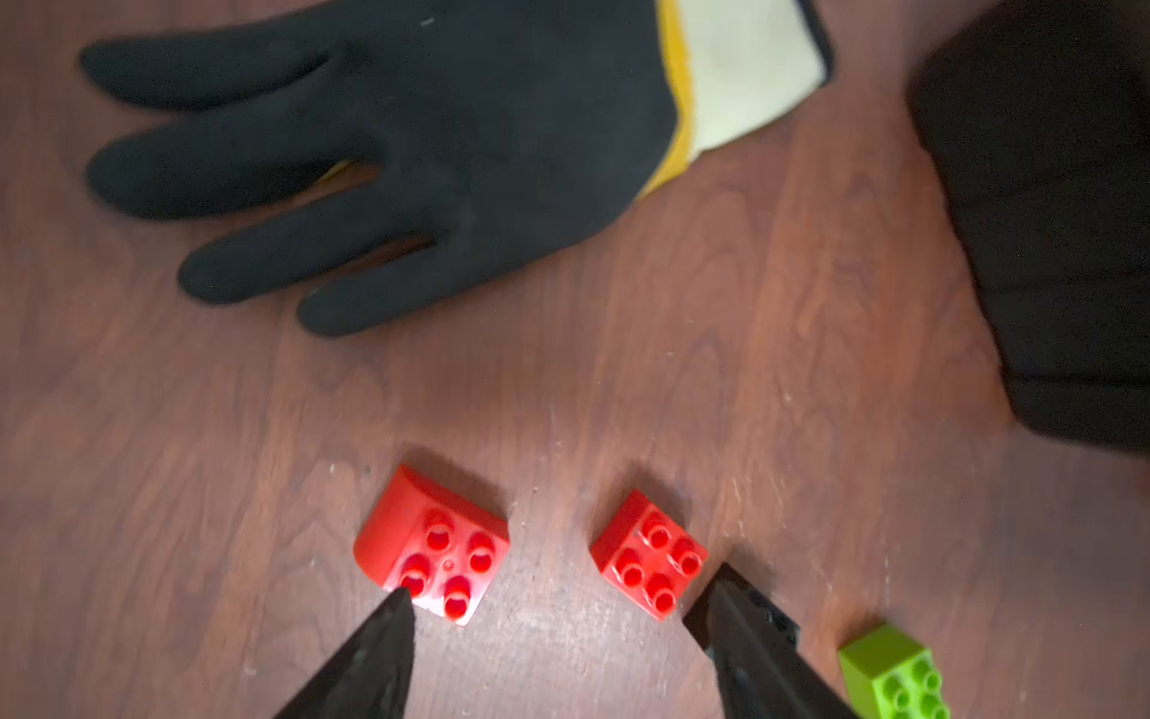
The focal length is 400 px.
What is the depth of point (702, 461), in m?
0.178
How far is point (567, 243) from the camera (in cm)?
14.5
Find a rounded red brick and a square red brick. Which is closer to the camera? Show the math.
Rounded red brick: pixel (436, 549), depth ≈ 13.3 cm
Square red brick: pixel (650, 560), depth ≈ 15.4 cm
Comparison: 13.3 < 15.4
Closer: rounded red brick
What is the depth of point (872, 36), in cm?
18.4
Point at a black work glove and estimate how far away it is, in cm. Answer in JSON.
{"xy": [467, 144], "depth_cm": 13.9}
